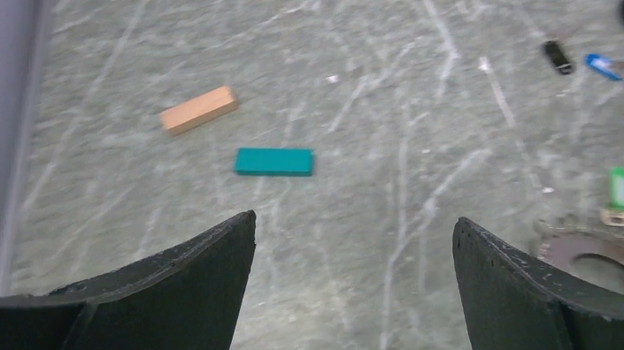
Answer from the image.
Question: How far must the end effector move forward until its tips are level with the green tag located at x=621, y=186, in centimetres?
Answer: 15.4 centimetres

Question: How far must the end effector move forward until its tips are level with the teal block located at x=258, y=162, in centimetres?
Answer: 17.0 centimetres

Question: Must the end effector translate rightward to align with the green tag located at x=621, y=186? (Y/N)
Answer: Y

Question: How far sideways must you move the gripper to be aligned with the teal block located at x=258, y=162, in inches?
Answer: Left by 4.1 inches

